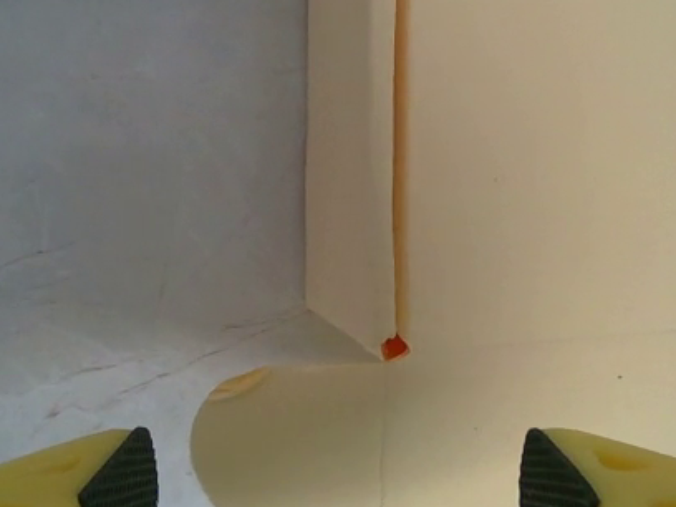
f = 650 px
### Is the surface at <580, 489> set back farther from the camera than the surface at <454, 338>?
no

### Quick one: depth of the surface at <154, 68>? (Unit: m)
0.133

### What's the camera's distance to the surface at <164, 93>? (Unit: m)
0.134

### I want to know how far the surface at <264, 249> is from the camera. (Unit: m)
0.144

